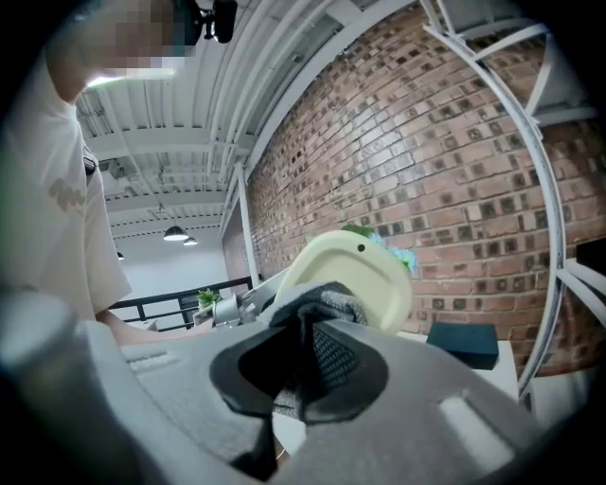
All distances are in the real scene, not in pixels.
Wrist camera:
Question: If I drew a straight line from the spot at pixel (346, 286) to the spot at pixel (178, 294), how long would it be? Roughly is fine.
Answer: roughly 185 cm

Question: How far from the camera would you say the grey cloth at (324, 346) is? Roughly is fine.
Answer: roughly 8 cm

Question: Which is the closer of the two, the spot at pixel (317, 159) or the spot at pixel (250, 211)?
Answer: the spot at pixel (317, 159)

